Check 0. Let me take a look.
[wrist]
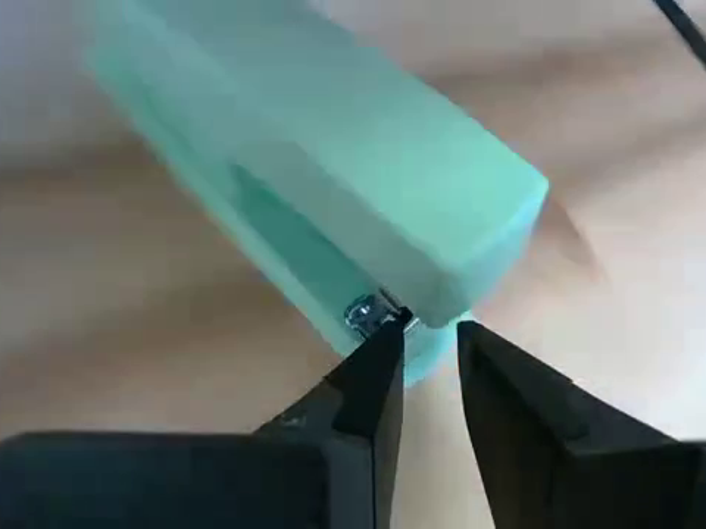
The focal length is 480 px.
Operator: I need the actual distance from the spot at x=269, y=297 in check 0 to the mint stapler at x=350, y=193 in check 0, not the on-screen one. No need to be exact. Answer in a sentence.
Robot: The distance separating the spot at x=269, y=297 in check 0 and the mint stapler at x=350, y=193 in check 0 is roughly 0.04 m.
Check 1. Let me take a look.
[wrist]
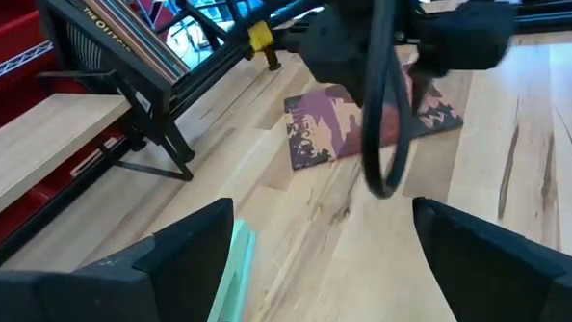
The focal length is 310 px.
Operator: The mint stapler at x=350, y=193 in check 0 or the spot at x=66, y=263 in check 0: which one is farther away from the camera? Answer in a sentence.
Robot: Of the mint stapler at x=350, y=193 in check 0 and the spot at x=66, y=263 in check 0, the camera is farther from the spot at x=66, y=263 in check 0.
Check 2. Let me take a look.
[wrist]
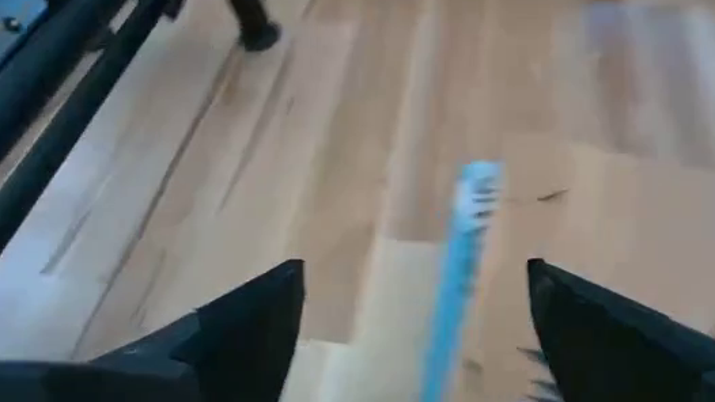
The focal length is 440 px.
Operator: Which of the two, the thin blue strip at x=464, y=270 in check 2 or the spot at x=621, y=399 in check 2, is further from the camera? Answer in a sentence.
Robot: Between the thin blue strip at x=464, y=270 in check 2 and the spot at x=621, y=399 in check 2, the one lying at greater depth is the thin blue strip at x=464, y=270 in check 2.
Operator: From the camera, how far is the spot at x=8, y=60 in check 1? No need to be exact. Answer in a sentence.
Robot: The range from the camera to the spot at x=8, y=60 in check 1 is 1.20 m.
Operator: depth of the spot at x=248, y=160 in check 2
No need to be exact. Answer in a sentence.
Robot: The spot at x=248, y=160 in check 2 has a depth from the camera of 0.26 m.
